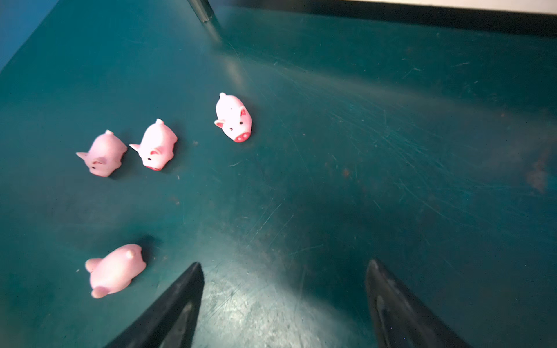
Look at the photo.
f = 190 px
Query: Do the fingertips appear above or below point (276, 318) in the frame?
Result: above
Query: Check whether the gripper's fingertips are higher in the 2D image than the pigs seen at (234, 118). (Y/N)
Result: N
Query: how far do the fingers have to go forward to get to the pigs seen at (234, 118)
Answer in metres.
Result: 0.127
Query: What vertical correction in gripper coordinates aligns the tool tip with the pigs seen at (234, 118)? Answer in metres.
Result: up by 0.036
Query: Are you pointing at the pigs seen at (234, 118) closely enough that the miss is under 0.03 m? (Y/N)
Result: N
